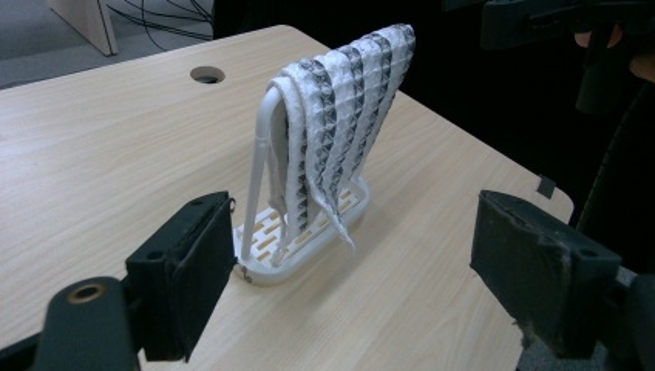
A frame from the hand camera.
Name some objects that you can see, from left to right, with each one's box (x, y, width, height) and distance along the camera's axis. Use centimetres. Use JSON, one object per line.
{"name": "white plastic towel rack", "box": [233, 88, 136, 198], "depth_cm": 31.3}
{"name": "striped cloth towel", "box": [267, 25, 149, 225], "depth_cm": 19.3}

